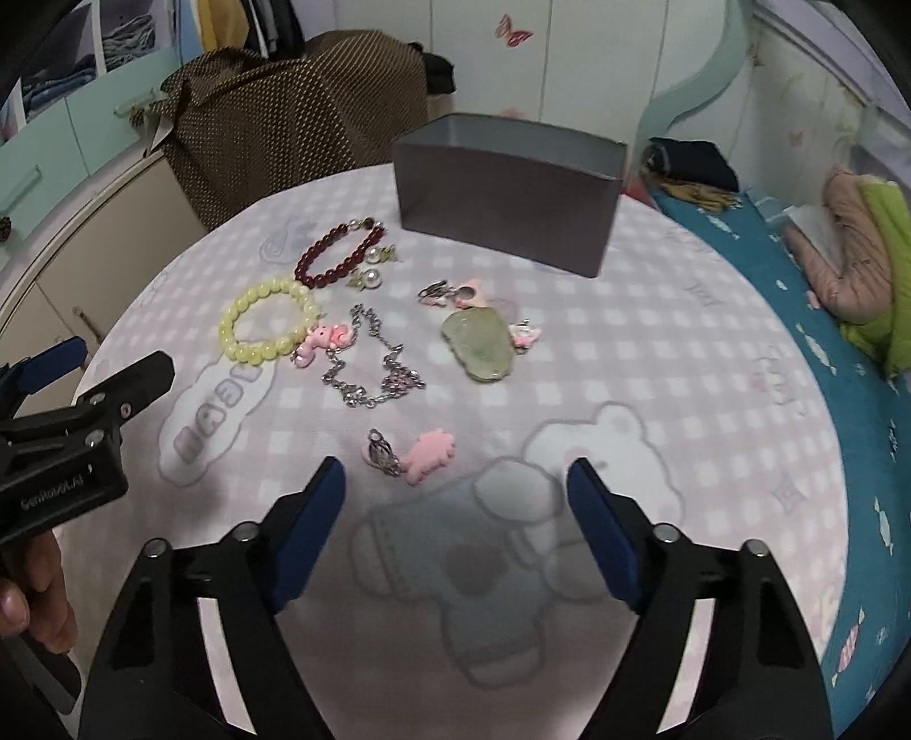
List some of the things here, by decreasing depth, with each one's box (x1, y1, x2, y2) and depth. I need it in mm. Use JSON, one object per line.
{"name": "dark folded clothing", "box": [643, 137, 740, 192], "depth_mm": 781}
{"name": "red bead bracelet", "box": [294, 217, 385, 289], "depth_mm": 229}
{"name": "pink keychain charm", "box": [454, 278, 489, 309], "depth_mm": 190}
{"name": "gray rectangular box", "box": [393, 113, 627, 277], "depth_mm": 171}
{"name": "pink keychain charm", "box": [292, 324, 351, 368], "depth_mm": 171}
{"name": "pink keychain charm", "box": [508, 320, 541, 354], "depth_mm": 169}
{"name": "yellow bead bracelet", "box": [218, 277, 321, 366], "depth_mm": 168}
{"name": "green jade pendant", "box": [441, 307, 515, 382], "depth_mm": 166}
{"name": "silver chain bracelet", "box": [322, 303, 425, 409], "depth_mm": 160}
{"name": "pink keychain charm", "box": [362, 429, 455, 486], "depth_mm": 138}

